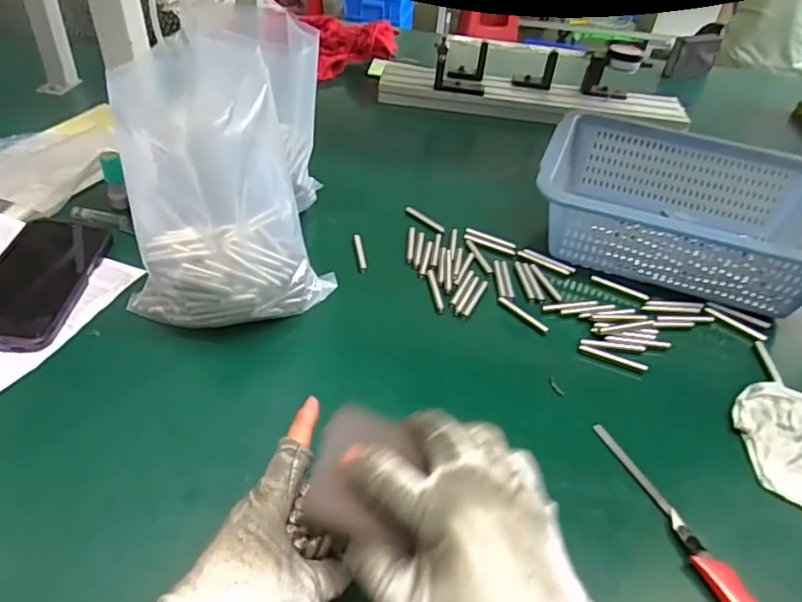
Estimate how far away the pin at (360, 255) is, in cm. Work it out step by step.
Opposite edges: (356, 233), (364, 272)
Physical size ≈ 4.1 cm
Apparent size = √((364 - 356)² + (272 - 233)²) = 40 px
Focal length ≈ 560 px
Depth = focal length × physical size / apparent size = 560 × 4.1 / 40 = 57.4 cm
